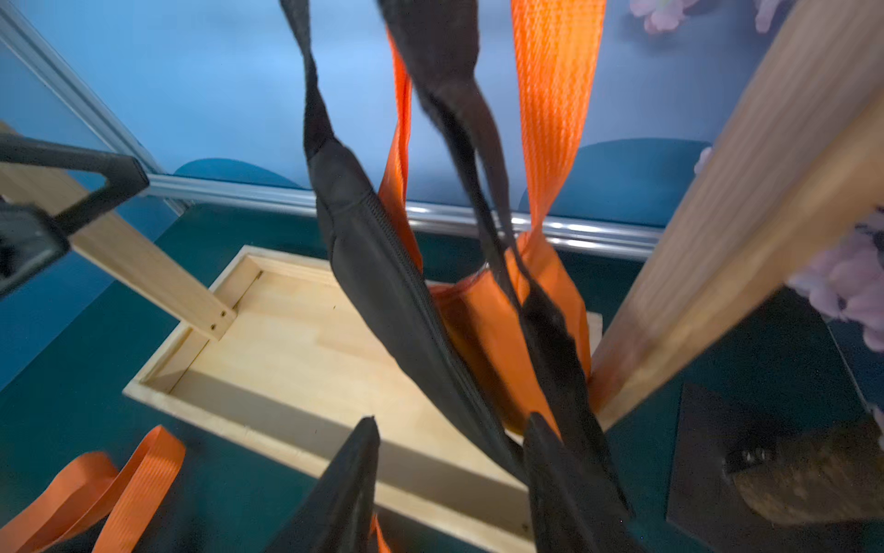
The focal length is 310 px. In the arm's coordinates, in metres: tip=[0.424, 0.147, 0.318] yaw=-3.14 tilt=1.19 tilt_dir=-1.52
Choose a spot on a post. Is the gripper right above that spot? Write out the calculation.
Post: at (790, 181)
Going straight down, the gripper lands at: (480, 518)
Gap right in the picture ≈ 0.092 m
Gap up in the picture ≈ 0.045 m
Picture right, in the arm's axes = (cos(yaw), sin(yaw)) = (cos(-3.14), sin(-3.14)) = (-1.000, -0.002)
Picture up, in the arm's axes = (-sin(yaw), cos(yaw)) = (0.002, -1.000)
Move = gap right × picture right + gap up × picture up = 0.092 × (-1.000, -0.002) + 0.045 × (0.002, -1.000) = (-0.092, -0.045) m
Target = tip + move = (0.424, 0.147) + (-0.092, -0.045) = (0.332, 0.102) m
Length of the move = √((-0.092)² + (-0.045)²) = 0.102 m
Lined up (within 0.02 m)? 0.102 ≥ 0.02, so no
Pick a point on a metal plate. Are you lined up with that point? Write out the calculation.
Metal plate: at (707, 511)
Going straight down, the gripper lands at: (480, 518)
Gap right in the picture ≈ 0.221 m
Gap up in the picture ≈ 0.010 m
Picture right, in the arm's axes = (cos(yaw), sin(yaw)) = (cos(-3.14), sin(-3.14)) = (-1.000, -0.002)
Picture up, in the arm's axes = (-sin(yaw), cos(yaw)) = (0.002, -1.000)
Move = gap right × picture right + gap up × picture up = 0.221 × (-1.000, -0.002) + 0.010 × (0.002, -1.000) = (-0.221, -0.010) m
Target = tip + move = (0.424, 0.147) + (-0.221, -0.010) = (0.203, 0.137) m
Length of the move = √((-0.221)² + (-0.010)²) = 0.221 m
Lined up (within 0.02 m)? 0.221 ≥ 0.02, so no
